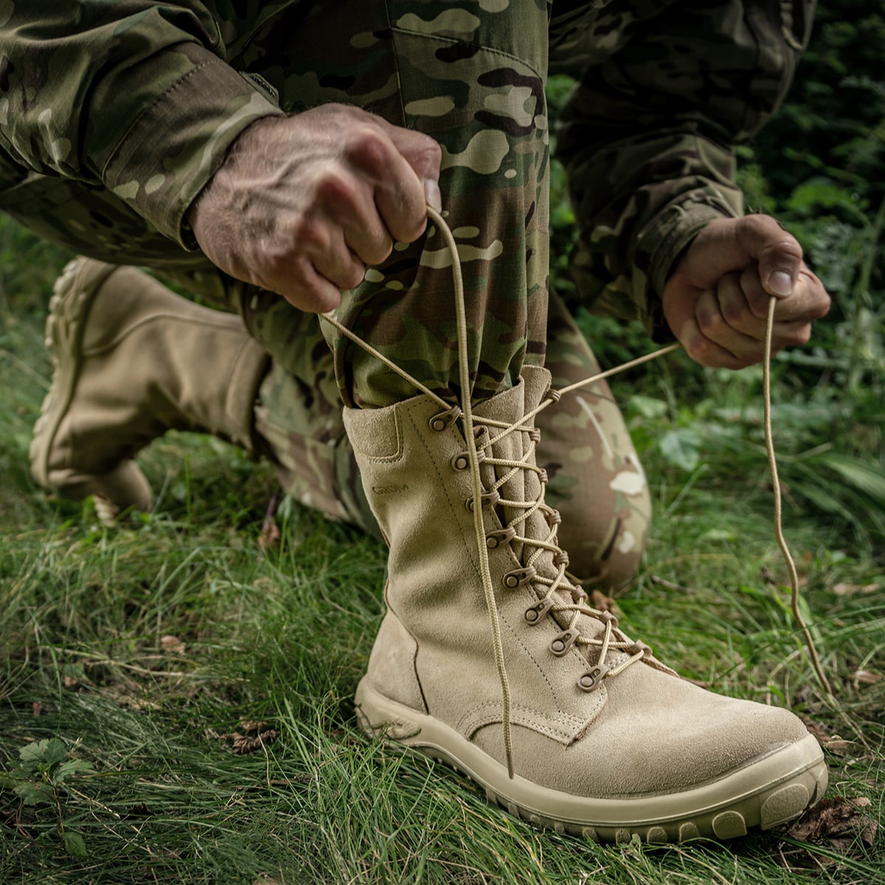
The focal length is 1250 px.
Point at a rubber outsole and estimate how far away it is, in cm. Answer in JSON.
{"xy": [618, 816], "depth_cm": 73.3}
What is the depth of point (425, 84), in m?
0.726
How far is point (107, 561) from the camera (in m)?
1.015
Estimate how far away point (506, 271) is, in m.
0.748
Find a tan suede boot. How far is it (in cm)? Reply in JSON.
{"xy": [543, 652], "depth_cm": 77.5}
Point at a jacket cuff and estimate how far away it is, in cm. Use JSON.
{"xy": [182, 139], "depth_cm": 65.2}
